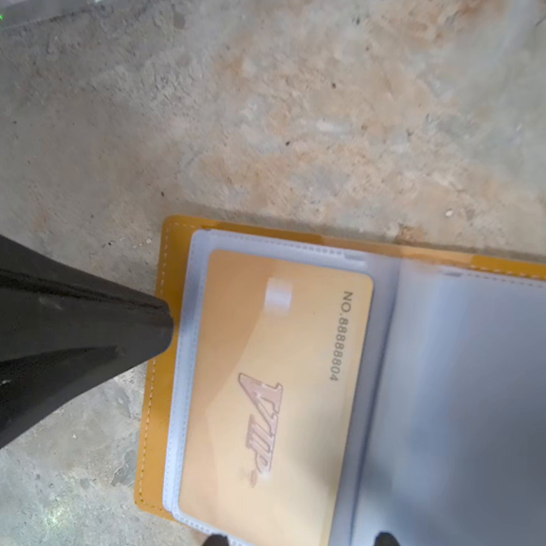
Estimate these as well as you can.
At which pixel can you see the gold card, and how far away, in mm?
(266,386), 129 mm
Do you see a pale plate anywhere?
No.
